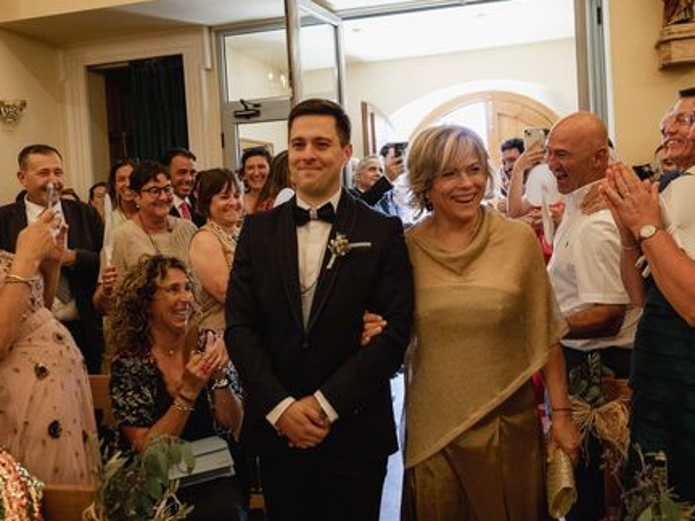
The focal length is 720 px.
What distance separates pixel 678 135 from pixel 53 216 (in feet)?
8.56

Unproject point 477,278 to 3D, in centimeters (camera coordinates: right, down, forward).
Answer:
(35, 5, 196)

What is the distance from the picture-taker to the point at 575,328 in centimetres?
228

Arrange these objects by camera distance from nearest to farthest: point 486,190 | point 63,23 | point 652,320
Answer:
point 652,320, point 486,190, point 63,23

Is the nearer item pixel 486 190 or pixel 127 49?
pixel 486 190

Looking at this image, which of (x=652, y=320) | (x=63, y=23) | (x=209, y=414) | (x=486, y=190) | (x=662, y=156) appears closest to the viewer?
(x=652, y=320)

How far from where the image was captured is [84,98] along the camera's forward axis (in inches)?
273

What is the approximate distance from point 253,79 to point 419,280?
16.9 ft

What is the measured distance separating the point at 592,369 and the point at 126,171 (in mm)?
3338

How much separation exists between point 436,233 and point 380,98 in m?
9.67

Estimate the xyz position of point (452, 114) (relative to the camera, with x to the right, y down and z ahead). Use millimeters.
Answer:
(1679, -2325, 11498)

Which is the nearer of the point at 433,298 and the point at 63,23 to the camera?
the point at 433,298

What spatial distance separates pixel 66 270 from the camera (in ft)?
12.8

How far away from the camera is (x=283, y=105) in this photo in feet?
20.5

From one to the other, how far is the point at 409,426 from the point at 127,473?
775 mm

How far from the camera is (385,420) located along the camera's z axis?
2.03 meters

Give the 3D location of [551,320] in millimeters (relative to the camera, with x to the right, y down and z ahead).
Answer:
(556, 164, 1993)

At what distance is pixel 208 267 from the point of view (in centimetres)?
292

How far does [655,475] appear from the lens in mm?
1522

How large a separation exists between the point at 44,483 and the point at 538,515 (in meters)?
1.29

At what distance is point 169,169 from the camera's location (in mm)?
4583

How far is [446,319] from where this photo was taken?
6.43ft

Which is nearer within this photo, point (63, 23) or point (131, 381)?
point (131, 381)
